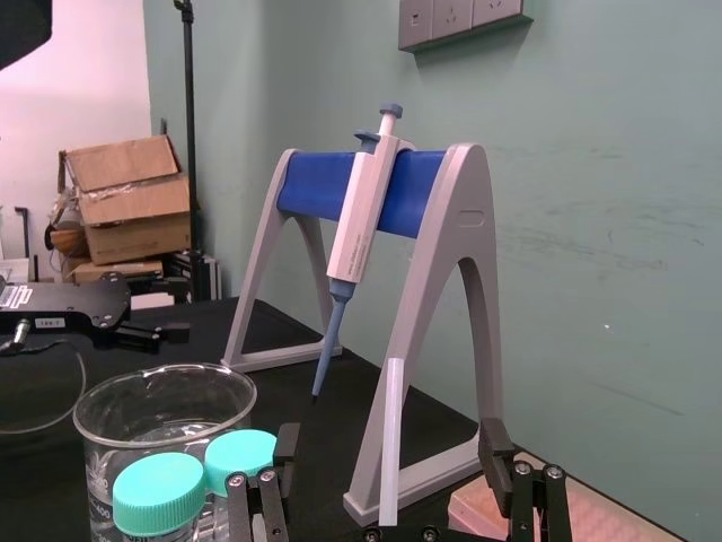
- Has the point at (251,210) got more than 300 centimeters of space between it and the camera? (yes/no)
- no
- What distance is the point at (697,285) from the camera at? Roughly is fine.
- 53 centimeters
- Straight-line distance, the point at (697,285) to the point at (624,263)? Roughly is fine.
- 9 centimeters
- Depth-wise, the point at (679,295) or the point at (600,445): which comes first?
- the point at (679,295)
